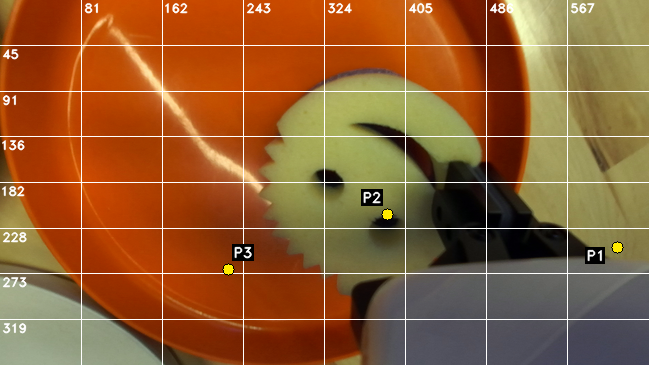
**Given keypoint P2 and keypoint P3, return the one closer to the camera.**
keypoint P2

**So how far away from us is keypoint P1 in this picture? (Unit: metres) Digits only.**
0.230

